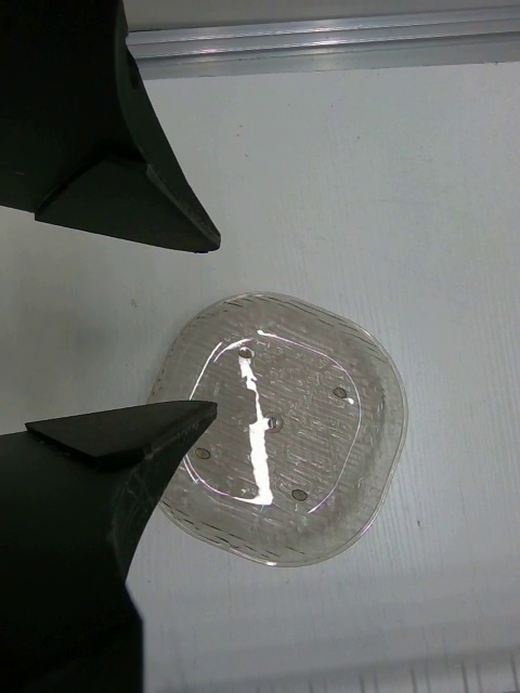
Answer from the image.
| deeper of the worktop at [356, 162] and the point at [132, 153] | the worktop at [356, 162] |
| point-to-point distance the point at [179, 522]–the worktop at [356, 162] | 253 mm |
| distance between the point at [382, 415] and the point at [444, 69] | 248 mm |
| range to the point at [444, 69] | 299 mm |
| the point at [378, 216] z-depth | 280 mm |
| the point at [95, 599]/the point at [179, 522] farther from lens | the point at [179, 522] |
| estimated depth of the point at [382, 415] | 256 mm |
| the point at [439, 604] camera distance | 248 mm |
